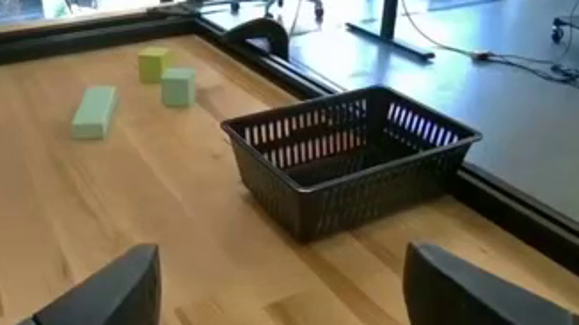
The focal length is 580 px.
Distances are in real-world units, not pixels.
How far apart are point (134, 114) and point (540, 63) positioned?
3.172 m

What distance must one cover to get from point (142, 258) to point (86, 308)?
2.0 cm

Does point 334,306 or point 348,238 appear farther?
point 348,238

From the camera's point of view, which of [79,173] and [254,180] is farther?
[79,173]

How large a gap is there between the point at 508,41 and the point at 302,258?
348.8 centimetres

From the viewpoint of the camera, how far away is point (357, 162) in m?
0.493

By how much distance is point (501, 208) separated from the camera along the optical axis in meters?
0.416

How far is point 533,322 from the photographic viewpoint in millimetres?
74

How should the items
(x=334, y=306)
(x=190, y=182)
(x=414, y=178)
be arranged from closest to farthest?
(x=334, y=306), (x=414, y=178), (x=190, y=182)

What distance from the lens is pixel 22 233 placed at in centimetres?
38.5

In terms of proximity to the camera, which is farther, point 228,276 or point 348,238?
point 348,238

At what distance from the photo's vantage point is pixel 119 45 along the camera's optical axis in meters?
0.753

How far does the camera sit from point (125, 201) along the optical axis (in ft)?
1.402

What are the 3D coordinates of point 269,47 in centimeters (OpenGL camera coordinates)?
(-2.8, 14.8, -74.2)

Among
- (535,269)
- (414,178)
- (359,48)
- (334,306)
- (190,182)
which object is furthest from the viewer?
(359,48)

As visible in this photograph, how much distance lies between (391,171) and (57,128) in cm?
32.4

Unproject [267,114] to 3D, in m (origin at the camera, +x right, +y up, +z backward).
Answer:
(-0.018, 0.037, -0.451)

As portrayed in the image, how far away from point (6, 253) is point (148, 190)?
4.53 inches

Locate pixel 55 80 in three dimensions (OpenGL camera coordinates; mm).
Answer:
(-268, 94, -637)

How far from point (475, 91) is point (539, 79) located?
428mm

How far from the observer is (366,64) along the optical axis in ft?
10.521

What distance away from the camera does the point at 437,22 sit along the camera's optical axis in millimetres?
3862

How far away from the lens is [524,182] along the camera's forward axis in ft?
7.189
